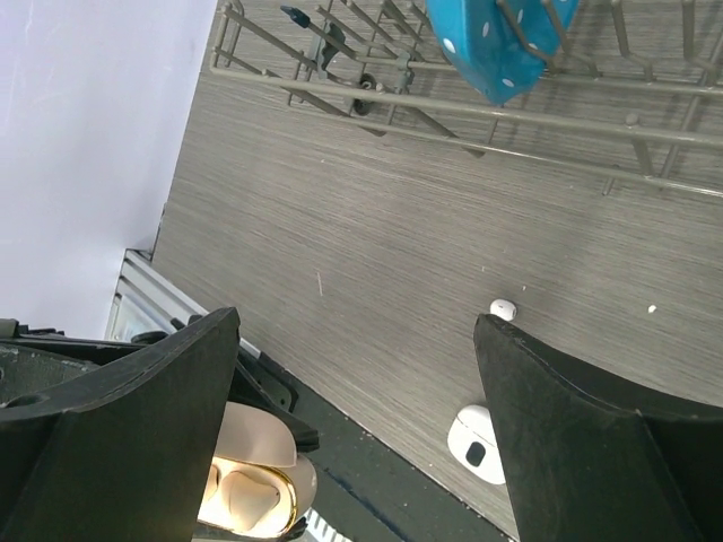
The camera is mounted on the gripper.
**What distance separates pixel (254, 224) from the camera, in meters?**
0.50 m

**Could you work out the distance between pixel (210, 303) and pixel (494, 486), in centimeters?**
38 cm

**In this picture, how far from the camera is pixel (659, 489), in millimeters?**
59 mm

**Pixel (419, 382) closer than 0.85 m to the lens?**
Yes

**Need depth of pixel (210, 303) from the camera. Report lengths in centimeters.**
54 cm

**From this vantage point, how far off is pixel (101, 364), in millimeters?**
172 mm

